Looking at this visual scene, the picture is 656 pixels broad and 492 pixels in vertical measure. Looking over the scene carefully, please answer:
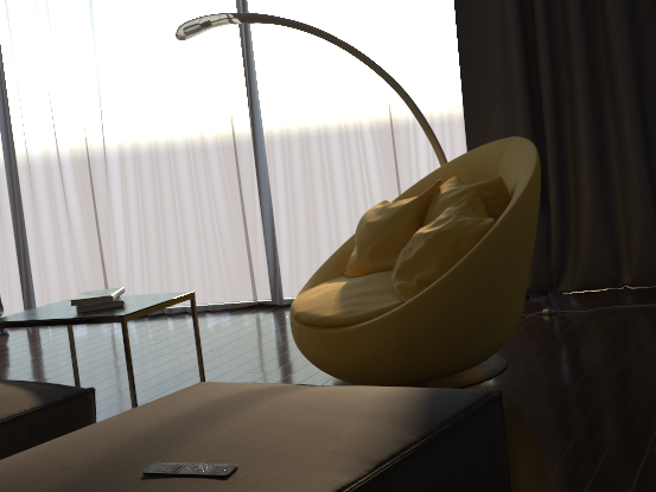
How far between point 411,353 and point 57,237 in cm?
423

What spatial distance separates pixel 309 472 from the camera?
2.22 metres

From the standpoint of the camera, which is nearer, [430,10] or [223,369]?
[223,369]

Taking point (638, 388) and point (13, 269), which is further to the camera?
point (13, 269)

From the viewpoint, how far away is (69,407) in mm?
3356

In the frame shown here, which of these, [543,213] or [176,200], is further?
[176,200]

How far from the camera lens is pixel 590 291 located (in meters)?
6.21

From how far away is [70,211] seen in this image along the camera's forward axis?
7492 mm

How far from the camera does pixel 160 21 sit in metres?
7.09

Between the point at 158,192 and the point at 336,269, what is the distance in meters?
2.45

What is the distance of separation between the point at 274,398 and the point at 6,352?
437 cm

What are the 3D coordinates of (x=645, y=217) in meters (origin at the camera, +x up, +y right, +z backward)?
(0.16, 1.84, -5.91)

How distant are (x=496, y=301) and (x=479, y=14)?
2.58m

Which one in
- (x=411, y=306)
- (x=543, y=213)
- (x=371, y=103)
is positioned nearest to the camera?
(x=411, y=306)

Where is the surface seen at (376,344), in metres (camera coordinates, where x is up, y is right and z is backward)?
(-0.38, 0.19, -4.04)

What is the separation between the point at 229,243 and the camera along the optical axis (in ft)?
23.5

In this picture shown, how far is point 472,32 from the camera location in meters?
6.09

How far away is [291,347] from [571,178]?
194 cm

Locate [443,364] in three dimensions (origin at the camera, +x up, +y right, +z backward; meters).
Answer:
(-0.46, 0.45, -4.10)

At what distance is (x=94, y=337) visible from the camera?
6.86 m

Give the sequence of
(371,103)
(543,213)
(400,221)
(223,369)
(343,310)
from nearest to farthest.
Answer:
(343,310)
(400,221)
(223,369)
(543,213)
(371,103)

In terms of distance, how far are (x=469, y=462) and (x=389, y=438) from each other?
0.26 m

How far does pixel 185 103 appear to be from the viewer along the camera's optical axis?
7123 millimetres
